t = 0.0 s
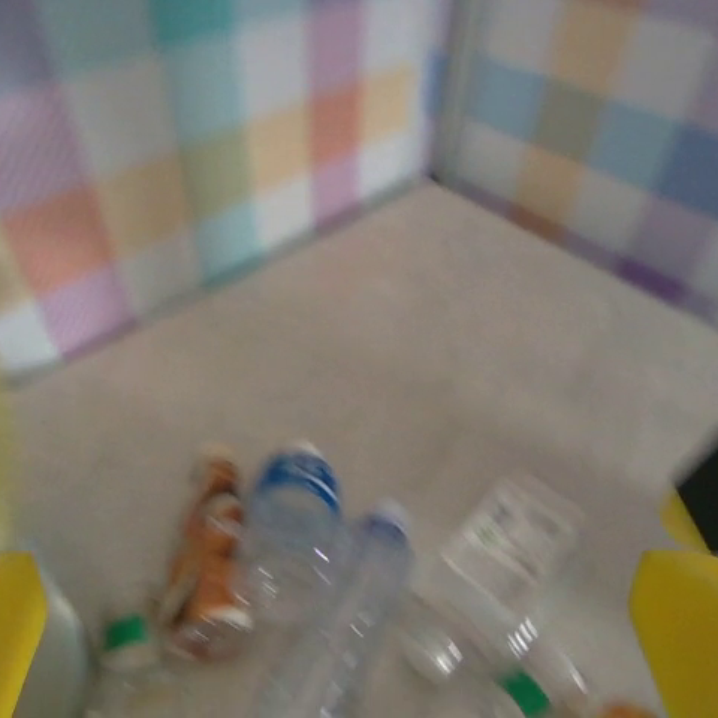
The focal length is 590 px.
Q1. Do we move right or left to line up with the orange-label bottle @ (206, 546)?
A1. left

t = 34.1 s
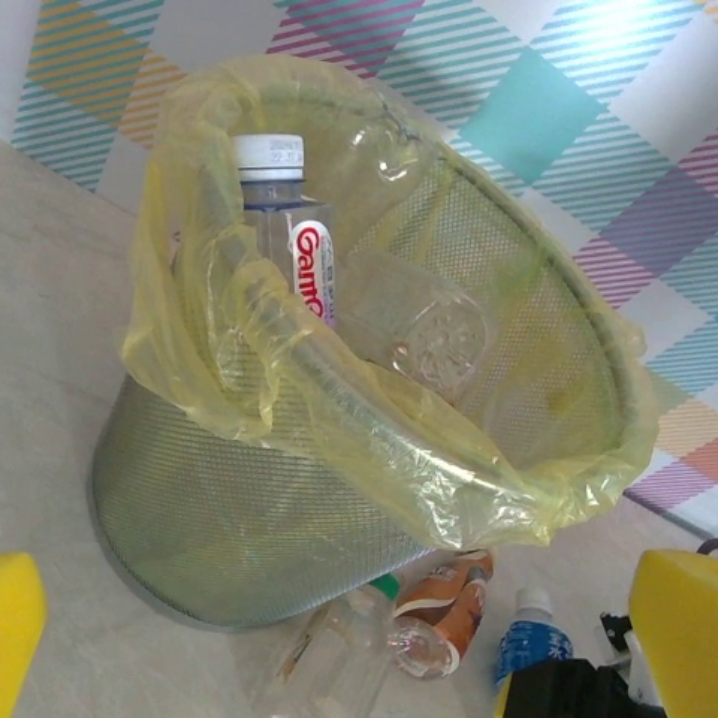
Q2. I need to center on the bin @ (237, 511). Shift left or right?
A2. left

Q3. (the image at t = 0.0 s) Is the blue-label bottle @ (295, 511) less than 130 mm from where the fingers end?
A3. No

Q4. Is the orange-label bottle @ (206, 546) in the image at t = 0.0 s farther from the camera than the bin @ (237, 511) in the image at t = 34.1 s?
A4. Yes

